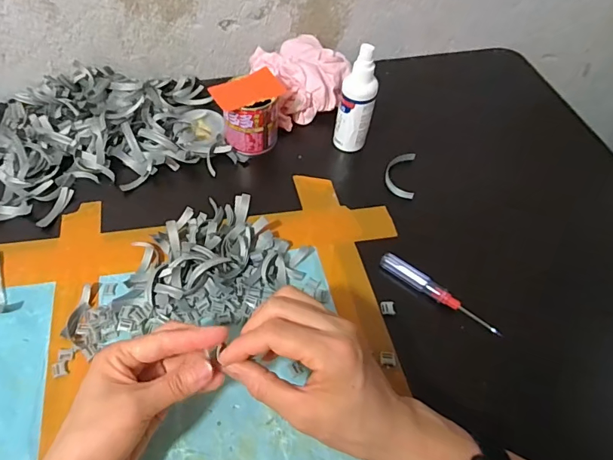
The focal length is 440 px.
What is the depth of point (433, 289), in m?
0.412
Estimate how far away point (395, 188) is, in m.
0.507
